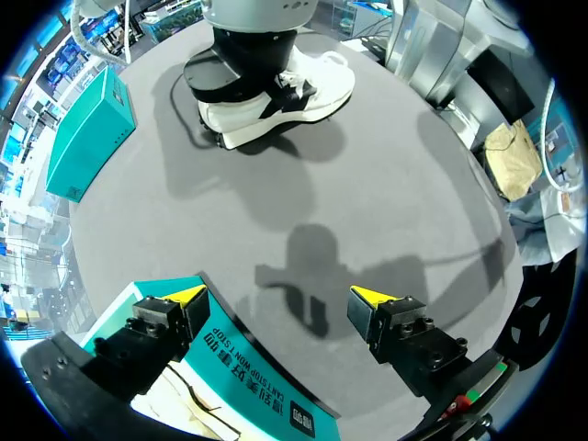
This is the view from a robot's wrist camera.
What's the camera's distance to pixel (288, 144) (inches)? around 12.1 inches
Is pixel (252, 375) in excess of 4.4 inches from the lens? yep
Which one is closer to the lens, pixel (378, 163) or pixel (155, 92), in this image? pixel (378, 163)
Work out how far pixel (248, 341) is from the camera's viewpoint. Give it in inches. around 9.6 inches
